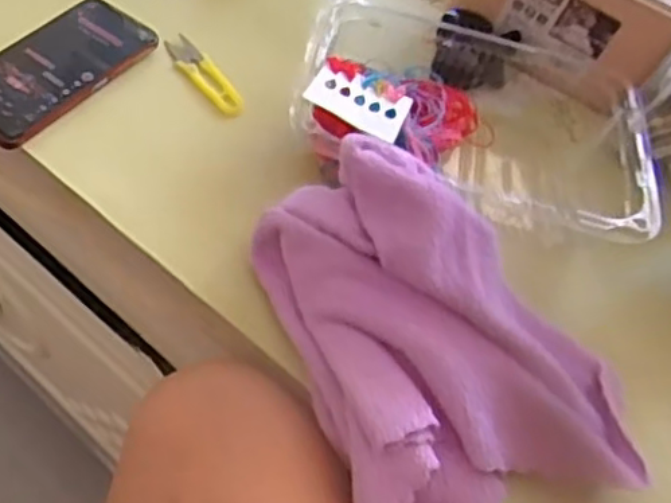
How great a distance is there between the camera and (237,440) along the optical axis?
0.431 metres

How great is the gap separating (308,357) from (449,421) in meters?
0.077

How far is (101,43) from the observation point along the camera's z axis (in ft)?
1.891

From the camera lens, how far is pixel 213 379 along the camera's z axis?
0.454m

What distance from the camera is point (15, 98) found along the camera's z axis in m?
0.520

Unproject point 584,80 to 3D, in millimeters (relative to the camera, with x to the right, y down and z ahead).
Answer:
(180, -132, 657)

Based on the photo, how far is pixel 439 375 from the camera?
453mm

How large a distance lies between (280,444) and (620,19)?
0.402 metres

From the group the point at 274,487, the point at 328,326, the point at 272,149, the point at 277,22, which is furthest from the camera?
the point at 277,22

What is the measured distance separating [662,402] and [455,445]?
14.0cm

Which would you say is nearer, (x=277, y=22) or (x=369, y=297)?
(x=369, y=297)

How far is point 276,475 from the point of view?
0.425 m

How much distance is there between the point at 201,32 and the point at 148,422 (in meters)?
0.320

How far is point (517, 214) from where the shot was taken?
0.591m

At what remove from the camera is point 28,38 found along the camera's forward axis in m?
0.562

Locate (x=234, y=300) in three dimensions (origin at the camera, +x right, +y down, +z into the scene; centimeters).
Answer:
(-6.2, 2.9, 48.5)

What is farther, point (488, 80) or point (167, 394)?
point (488, 80)

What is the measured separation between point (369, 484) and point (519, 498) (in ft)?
0.253

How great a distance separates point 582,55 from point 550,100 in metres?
0.040

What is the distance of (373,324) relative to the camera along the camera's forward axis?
1.508 feet

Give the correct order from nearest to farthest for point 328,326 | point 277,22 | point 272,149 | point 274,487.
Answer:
point 274,487 < point 328,326 < point 272,149 < point 277,22

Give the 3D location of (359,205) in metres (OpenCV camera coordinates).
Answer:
(0.011, -0.027, 0.468)
